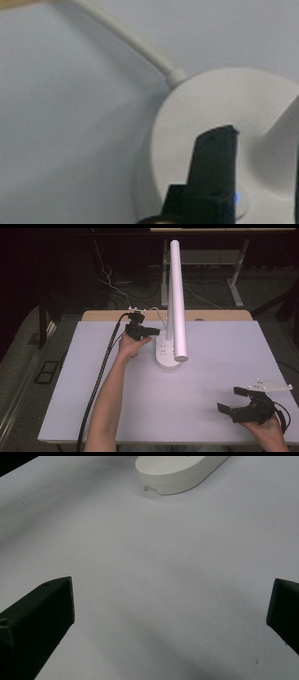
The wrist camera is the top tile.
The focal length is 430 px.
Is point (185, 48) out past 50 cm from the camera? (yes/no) No.
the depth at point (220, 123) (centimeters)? 16.8
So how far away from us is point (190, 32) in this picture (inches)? 9.4
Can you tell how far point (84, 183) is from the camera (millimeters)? 174
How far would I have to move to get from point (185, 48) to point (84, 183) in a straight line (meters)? 0.095
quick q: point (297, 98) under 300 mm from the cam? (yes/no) Yes.
